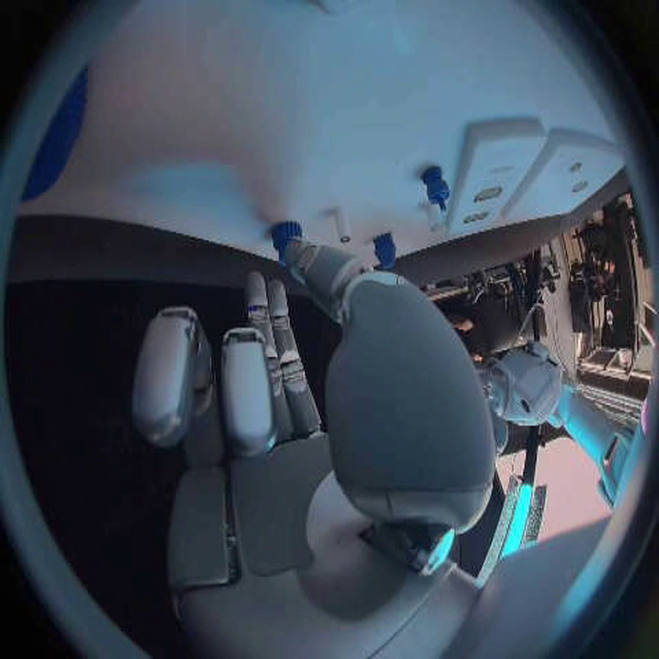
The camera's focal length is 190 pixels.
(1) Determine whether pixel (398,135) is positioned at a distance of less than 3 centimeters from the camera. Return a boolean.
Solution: False
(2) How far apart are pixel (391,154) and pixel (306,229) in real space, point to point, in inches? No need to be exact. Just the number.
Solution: 3
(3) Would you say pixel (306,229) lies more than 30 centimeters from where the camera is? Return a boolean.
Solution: False
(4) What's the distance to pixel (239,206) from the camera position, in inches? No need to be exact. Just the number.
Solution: 4
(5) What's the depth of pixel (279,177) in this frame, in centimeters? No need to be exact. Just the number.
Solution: 8
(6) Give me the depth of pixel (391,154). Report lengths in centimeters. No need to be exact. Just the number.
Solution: 8
